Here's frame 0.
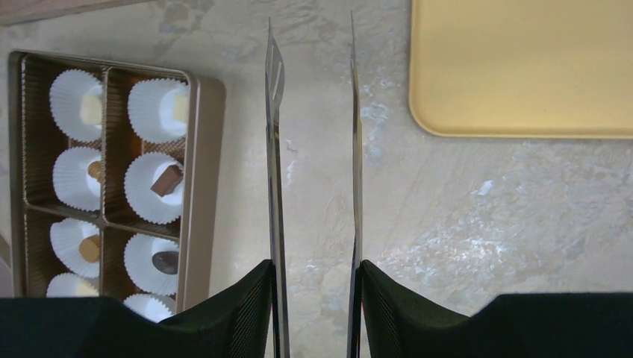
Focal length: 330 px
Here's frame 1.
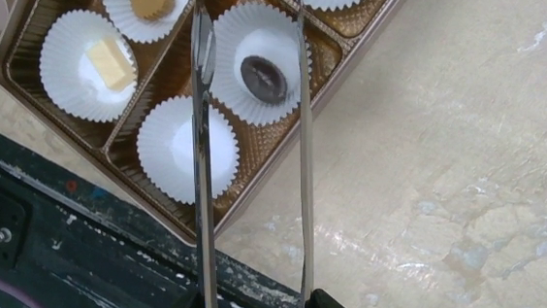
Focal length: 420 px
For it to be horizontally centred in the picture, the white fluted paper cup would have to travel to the right.
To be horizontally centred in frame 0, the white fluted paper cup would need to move right.
